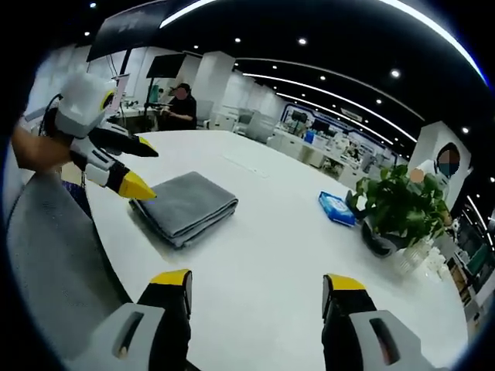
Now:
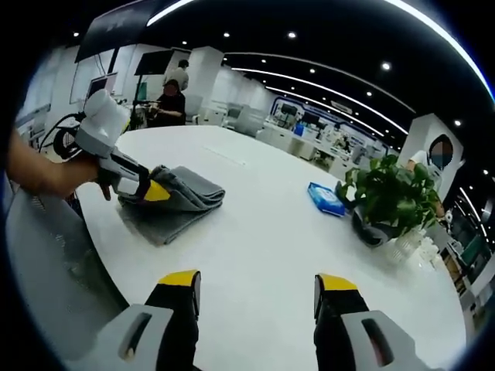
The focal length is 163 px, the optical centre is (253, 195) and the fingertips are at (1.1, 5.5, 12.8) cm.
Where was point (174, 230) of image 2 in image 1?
[186, 236]
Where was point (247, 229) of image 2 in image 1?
[259, 237]
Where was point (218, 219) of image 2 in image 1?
[231, 226]
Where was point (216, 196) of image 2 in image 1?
[229, 205]
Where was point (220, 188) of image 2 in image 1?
[233, 196]
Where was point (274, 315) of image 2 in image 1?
[281, 320]
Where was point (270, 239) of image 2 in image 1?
[281, 248]
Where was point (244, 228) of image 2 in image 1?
[257, 236]
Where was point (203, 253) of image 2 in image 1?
[214, 258]
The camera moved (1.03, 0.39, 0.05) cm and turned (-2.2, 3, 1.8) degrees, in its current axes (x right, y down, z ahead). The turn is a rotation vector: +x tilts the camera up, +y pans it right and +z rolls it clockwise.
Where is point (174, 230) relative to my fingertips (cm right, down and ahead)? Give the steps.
Match in image 1: (186, 236)
Lens distortion: small
Corrected for the turn = (186, 236) rotated by (2.2, -3, -1.8) degrees = (178, 233)
Shift in x = 178 - 174 = 4 px, too small to triangulate
Estimated depth ≈ 26.2 cm
Right of the camera ≈ -14.1 cm
Down from the camera ≈ 6.2 cm
Offset = (right, down, depth) - fingertips = (-14.1, 6.2, 26.2) - (1.1, 5.5, 12.8) = (-15.2, 0.7, 13.4) cm
Would closing now pinch that exact spot? no
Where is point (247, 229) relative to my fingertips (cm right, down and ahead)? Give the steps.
Match in image 1: (259, 237)
Lens distortion: small
Corrected for the turn = (259, 237) rotated by (2.2, -3, -1.8) degrees = (252, 230)
Shift in x = 252 - 247 = 5 px, too small to triangulate
Estimated depth ≈ 34.6 cm
Right of the camera = (x - centre x) · depth / focal length = (247 - 253) · 34.6 / 163 = -1.3 cm
Down from the camera = (y - centre y) · depth / focal length = (229 - 195) · 34.6 / 163 = 7.2 cm
Offset = (right, down, depth) - fingertips = (-1.3, 7.2, 34.6) - (1.1, 5.5, 12.8) = (-2.4, 1.7, 21.8) cm
Would closing now pinch that exact spot? no
